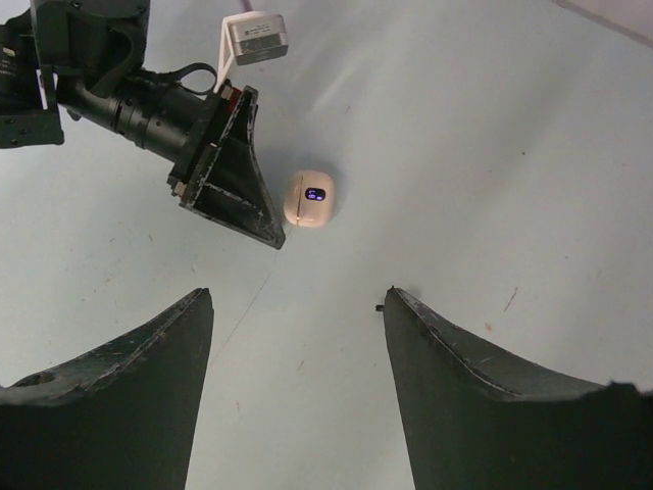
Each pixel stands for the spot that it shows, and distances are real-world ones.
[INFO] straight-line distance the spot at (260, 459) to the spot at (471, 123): 371 mm
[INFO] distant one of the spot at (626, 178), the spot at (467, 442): The spot at (626, 178)
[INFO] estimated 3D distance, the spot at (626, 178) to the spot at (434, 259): 203 mm
